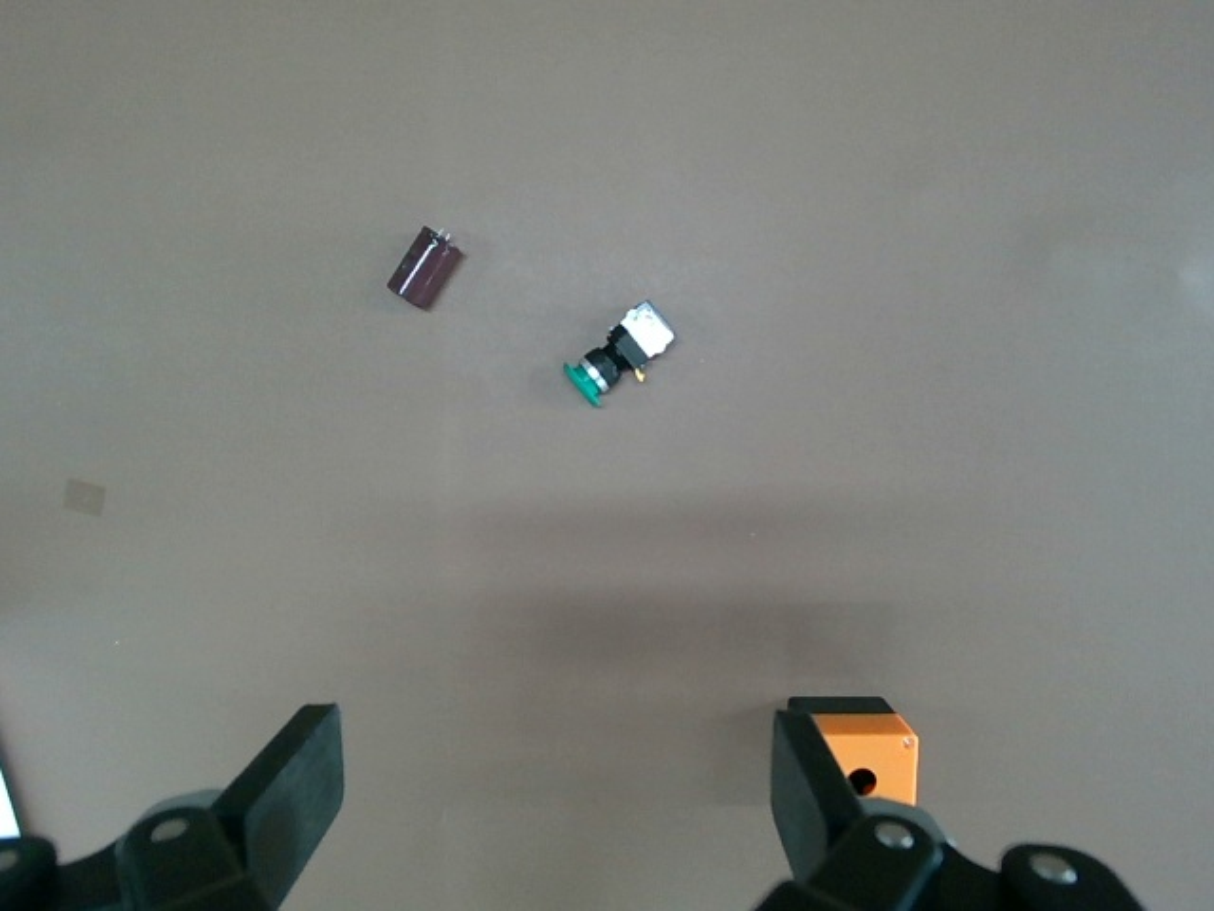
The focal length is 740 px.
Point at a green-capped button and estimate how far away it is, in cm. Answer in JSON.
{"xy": [619, 355], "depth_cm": 52.3}
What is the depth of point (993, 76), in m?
0.517
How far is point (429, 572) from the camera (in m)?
0.560
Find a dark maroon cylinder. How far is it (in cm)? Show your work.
Location: (423, 268)
Opposite edges: (407, 300), (446, 235)
Span in the image = sqrt((446 - 407)^2 + (300 - 235)^2) = 76 px
Physical span ≈ 5.4 cm
Depth = focal length * physical span / span in the image = 740 * 5.4 / 76 = 52.6 cm
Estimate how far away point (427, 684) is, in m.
0.570
